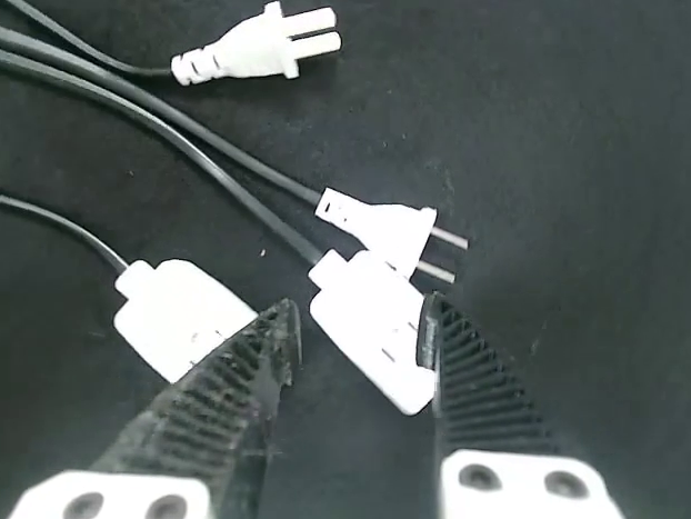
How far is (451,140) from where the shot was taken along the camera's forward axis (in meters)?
0.180

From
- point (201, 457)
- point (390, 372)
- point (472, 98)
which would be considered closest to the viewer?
point (201, 457)

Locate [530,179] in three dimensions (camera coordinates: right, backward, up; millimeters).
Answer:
(68, -186, 29)

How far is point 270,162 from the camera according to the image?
17.2cm

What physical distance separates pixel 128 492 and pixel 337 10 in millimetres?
157

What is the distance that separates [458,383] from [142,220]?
4.63 inches

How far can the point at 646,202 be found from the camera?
0.193 meters

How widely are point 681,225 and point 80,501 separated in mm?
213

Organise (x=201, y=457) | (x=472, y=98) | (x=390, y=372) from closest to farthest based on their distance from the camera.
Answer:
(x=201, y=457)
(x=390, y=372)
(x=472, y=98)

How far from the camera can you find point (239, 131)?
0.557 ft

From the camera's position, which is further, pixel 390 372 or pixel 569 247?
pixel 569 247

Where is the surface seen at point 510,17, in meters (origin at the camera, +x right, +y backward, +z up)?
(0.059, -0.181, 0.087)

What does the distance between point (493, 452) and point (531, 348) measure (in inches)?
4.53

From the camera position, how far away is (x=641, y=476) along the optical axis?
0.654 feet

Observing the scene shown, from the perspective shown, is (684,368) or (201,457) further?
(684,368)

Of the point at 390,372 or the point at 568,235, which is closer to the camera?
the point at 390,372

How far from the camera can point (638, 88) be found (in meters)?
0.189

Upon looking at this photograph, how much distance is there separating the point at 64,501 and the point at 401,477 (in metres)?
0.137

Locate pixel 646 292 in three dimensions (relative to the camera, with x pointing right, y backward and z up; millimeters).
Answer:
(115, -195, -13)

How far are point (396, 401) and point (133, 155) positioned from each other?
0.116 metres

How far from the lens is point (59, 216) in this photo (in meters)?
0.161

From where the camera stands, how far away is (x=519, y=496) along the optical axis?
0.073 meters

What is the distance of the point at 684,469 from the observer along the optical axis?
0.202m
